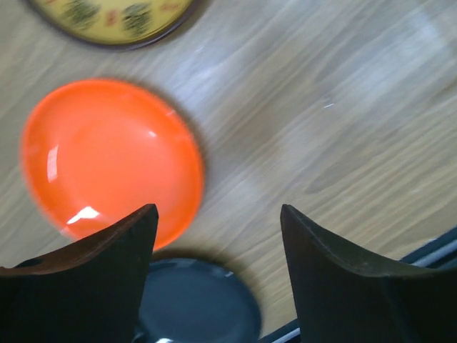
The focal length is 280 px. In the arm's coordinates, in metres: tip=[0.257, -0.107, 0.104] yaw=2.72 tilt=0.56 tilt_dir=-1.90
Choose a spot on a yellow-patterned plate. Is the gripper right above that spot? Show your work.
Yellow-patterned plate: at (129, 24)
Spot straight below the gripper: (229, 163)
Offset right in the picture ≈ -0.069 m
Offset up in the picture ≈ 0.104 m
Picture right, in the arm's axes = (cos(yaw), sin(yaw)) = (cos(2.72), sin(2.72)) = (-0.912, 0.409)
Picture up, in the arm's axes = (-sin(yaw), cos(yaw)) = (-0.409, -0.912)
Move = offset right × picture right + offset up × picture up = -0.069 × (-0.912, 0.409) + 0.104 × (-0.409, -0.912) = (0.020, -0.123) m
Target = tip + move = (0.257, -0.107) + (0.020, -0.123) = (0.277, -0.230) m
Distance to move = √(0.020² + (-0.123)²) = 0.125 m
Lined up (within 0.02 m)? 0.125 ≥ 0.02, so no
